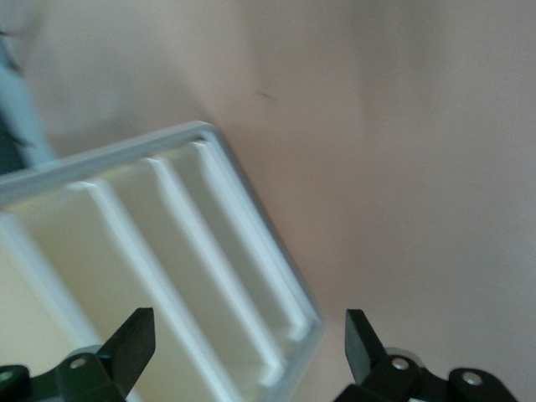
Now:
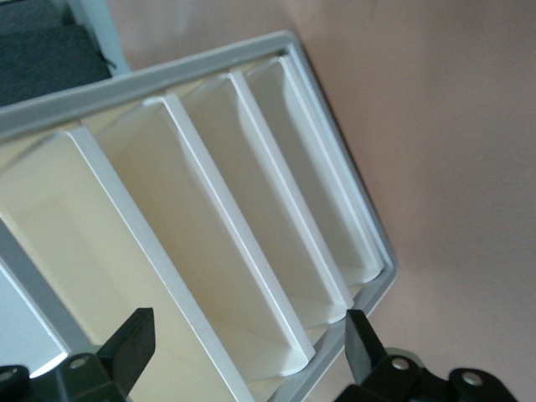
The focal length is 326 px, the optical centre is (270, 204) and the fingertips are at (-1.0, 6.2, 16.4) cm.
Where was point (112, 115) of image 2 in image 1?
[40, 201]
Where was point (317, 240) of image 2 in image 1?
[248, 304]
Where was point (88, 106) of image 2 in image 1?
[16, 194]
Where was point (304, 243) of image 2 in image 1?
[235, 308]
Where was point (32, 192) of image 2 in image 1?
out of view
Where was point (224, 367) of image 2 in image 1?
out of view
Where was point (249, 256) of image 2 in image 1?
[182, 326]
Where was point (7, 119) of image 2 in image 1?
out of view
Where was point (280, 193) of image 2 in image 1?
[209, 263]
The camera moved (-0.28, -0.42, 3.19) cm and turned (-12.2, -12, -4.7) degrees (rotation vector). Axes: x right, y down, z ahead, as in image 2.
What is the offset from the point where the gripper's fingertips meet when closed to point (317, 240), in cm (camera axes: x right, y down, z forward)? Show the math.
Same point in image 1: (248, 304)
Lens distortion: small
With the camera's turn undone = (248, 304) rotated by (12.2, 12, 4.7) degrees = (311, 233)
Parallax in y = 233 - 240 = -7 px, too small to triangulate
Depth ~ 31.4 cm
Right of the camera = (x - centre x) * depth / focal length = (317 - 270) * 31.4 / 326 = 4.5 cm
Down from the camera = (y - centre y) * depth / focal length = (240 - 204) * 31.4 / 326 = 3.5 cm
From the fingertips = (right, down, depth) - fingertips = (4.5, 3.5, 31.4) - (-1.0, 6.2, 16.4) = (5.5, -2.7, 15.0) cm
Between the fingers? no
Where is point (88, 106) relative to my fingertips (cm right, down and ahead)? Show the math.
Same point in image 1: (16, 194)
Lens distortion: small
With the camera's turn undone = (16, 194) rotated by (12.2, 12, 4.7) degrees = (109, 112)
Parallax in x = 109 - 88 = 21 px
Pixels from centre = 109 - 270 = -161 px
Depth = (focal length * move right - pixels from centre * move ahead) / parallax = (326 * (-0.28) - (-161) * 3.19) / 21 = (-91.28 - (-513.59)) / 21 = 422.31 / 21 = 20.1 cm
Right of the camera ~ -11.4 cm
Down from the camera ~ -6.1 cm
From the fingertips = (right, down, depth) - fingertips = (-11.4, -6.1, 20.1) - (-1.0, 6.2, 16.4) = (-10.4, -12.3, 3.7) cm
Between the fingers? no
